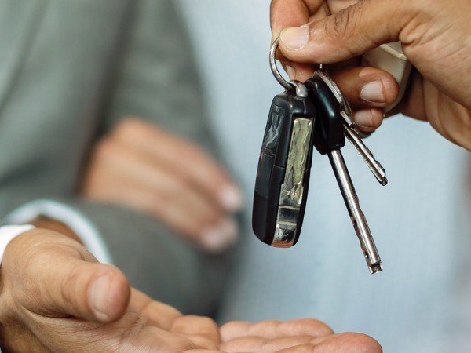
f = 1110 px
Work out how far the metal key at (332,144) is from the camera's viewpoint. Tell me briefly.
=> Maybe 476 millimeters.
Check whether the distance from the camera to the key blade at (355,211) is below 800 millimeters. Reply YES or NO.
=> YES
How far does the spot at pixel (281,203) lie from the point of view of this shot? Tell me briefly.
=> Maybe 468 millimeters.
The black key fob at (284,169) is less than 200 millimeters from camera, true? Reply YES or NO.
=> NO
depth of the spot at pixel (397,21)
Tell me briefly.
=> About 482 millimeters from the camera.
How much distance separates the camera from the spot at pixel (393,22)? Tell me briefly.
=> Estimated at 482 millimeters.
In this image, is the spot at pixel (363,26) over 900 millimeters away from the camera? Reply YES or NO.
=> NO
